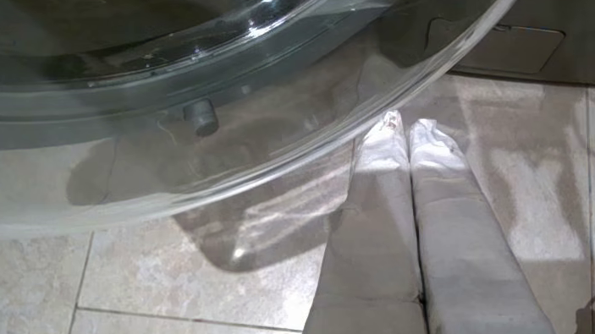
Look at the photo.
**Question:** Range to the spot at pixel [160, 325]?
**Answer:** ~75.6 centimeters

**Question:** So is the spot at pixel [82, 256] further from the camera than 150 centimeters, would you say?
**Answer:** nope

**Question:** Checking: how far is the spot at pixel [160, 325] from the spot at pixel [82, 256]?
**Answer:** ~14.9 centimeters

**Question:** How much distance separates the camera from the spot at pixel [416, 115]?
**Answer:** ~80.8 centimeters

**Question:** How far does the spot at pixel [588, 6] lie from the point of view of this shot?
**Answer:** ~61.6 centimeters

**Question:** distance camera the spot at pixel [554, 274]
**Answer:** ~72.1 centimeters

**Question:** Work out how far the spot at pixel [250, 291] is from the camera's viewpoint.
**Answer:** ~75.9 centimeters

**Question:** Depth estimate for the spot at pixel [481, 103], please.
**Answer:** ~80.9 centimeters

